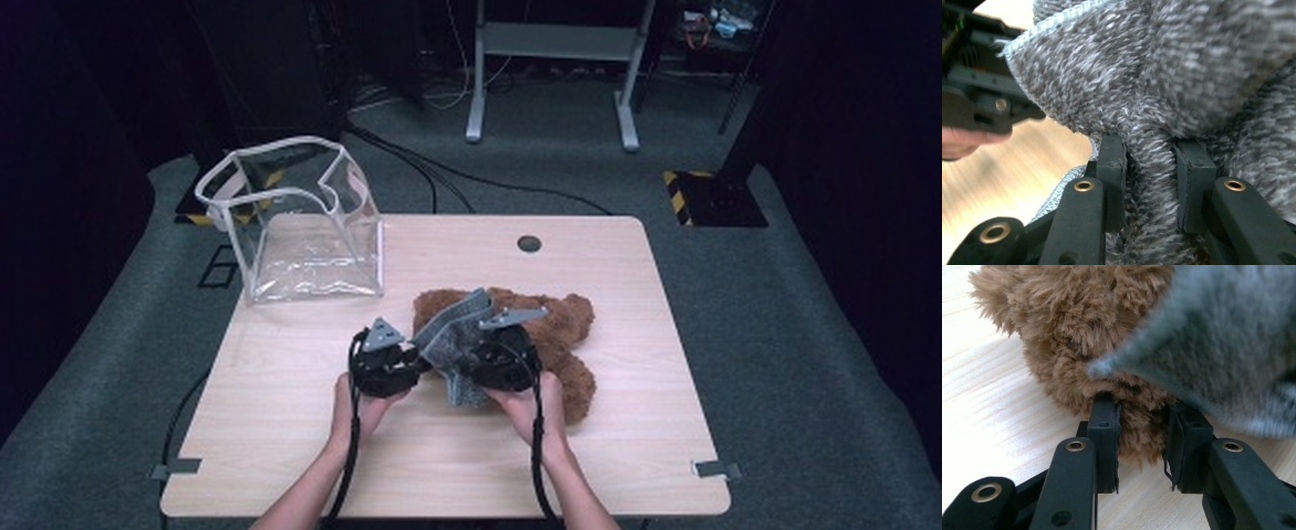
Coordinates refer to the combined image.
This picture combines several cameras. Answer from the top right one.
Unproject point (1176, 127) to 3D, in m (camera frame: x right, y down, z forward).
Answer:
(0.022, -0.002, 0.089)

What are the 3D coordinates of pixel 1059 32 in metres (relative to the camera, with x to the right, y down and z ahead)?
(-0.022, -0.037, 0.090)

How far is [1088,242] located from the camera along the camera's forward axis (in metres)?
0.051

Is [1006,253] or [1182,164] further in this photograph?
[1182,164]

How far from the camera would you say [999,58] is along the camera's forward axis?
153 millimetres

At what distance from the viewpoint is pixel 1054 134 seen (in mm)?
234

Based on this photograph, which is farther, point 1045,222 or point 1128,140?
point 1128,140

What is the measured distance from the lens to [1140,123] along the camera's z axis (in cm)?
9.1

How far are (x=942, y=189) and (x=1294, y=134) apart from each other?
282 millimetres

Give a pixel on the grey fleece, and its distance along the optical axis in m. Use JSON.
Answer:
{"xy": [1151, 160], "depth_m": 0.087}

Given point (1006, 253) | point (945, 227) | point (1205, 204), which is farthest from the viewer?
point (945, 227)

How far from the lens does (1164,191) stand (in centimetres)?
8.6

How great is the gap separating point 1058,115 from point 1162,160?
0.047 meters

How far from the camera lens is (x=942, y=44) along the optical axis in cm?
12.7

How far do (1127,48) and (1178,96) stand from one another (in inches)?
1.05

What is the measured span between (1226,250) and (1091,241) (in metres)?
0.038

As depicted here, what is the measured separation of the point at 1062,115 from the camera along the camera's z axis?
0.101 meters

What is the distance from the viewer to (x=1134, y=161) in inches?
3.56
